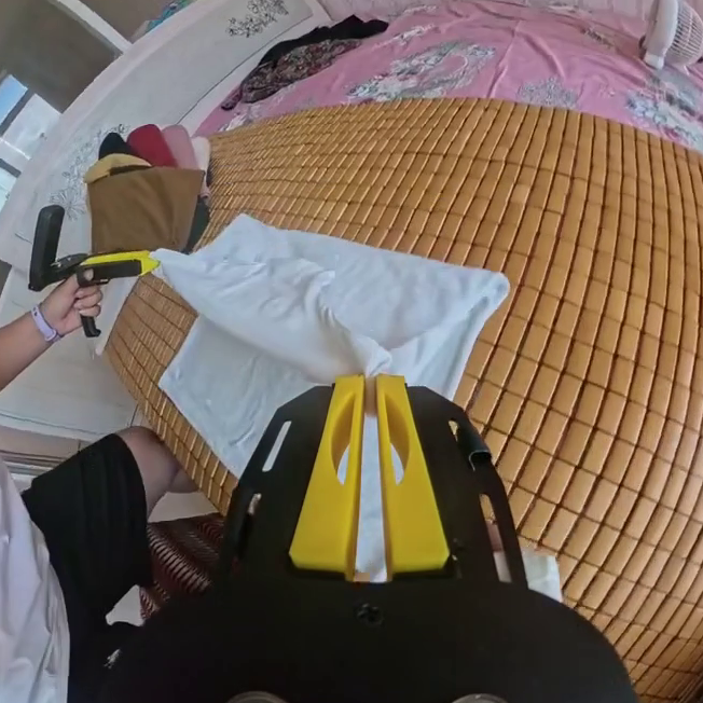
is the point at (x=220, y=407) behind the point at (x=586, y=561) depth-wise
yes
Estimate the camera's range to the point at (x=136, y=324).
642 millimetres
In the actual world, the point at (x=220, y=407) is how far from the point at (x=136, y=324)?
438 millimetres
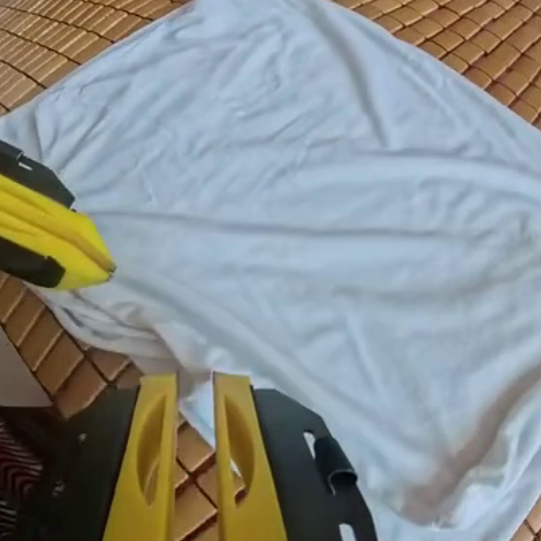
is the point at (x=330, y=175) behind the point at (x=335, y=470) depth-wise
yes
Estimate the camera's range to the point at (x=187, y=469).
175 millimetres
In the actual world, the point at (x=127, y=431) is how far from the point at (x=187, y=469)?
116 millimetres
